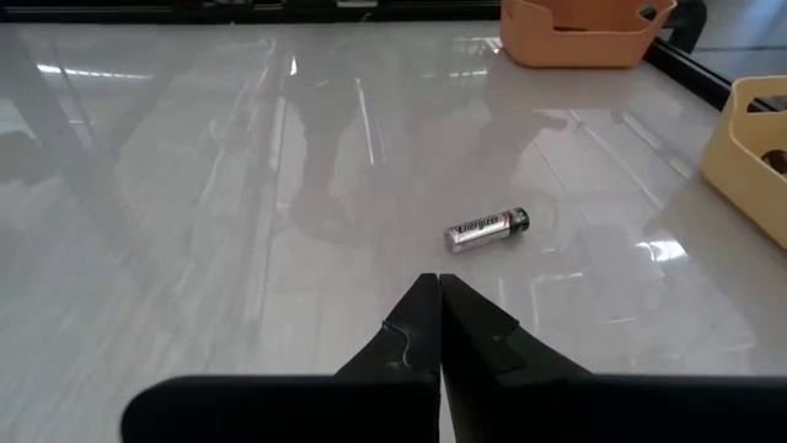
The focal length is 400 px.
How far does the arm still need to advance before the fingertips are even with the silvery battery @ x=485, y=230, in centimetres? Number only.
10.6

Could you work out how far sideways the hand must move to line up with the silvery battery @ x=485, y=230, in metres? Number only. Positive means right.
0.037

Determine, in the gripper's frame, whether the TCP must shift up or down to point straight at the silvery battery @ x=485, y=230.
down

